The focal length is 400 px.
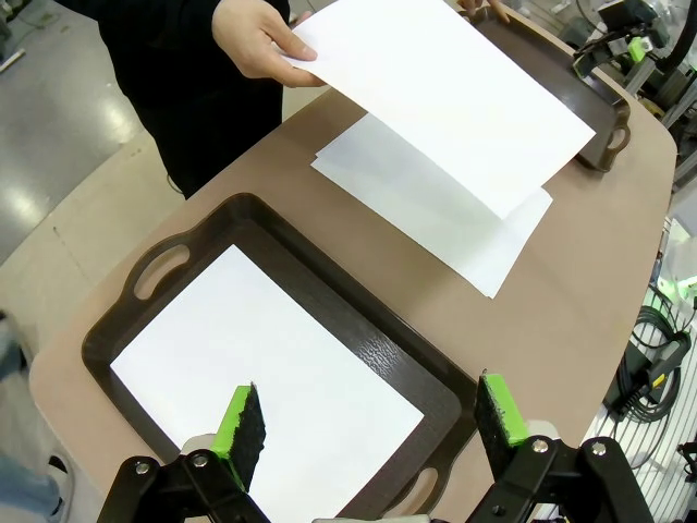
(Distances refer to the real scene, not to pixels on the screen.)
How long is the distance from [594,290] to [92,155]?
1872 millimetres

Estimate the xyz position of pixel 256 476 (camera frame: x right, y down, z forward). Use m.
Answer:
(-0.095, 0.224, 0.369)

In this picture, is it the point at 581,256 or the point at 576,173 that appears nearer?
the point at 581,256

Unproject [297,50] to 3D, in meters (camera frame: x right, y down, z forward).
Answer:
(-0.045, -0.204, 0.335)

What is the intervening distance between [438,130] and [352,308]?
8.57 inches

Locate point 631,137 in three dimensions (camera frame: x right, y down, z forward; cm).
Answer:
(59.4, -26.5, 63.6)

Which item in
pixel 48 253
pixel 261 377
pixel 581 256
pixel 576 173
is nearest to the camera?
pixel 261 377

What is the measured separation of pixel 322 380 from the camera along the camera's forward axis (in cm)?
41.5

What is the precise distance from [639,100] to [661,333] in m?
1.815

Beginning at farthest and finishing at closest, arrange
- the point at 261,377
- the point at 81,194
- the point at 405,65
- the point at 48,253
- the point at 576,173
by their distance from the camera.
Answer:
the point at 81,194 > the point at 48,253 > the point at 576,173 > the point at 261,377 > the point at 405,65

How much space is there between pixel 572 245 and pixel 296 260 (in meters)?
0.401

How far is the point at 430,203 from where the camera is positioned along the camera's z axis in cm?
51.6

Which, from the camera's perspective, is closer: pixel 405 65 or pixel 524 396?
pixel 405 65

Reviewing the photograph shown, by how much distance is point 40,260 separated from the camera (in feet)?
4.222

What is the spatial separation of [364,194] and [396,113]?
175 millimetres

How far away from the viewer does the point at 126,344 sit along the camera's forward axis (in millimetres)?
403

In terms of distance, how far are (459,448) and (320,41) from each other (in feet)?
1.482

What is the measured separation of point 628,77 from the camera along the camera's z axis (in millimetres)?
1531

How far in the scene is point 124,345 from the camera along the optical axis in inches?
15.82

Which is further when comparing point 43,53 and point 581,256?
point 43,53

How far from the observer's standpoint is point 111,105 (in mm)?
1577

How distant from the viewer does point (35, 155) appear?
143.8 centimetres

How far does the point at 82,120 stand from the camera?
5.030 feet
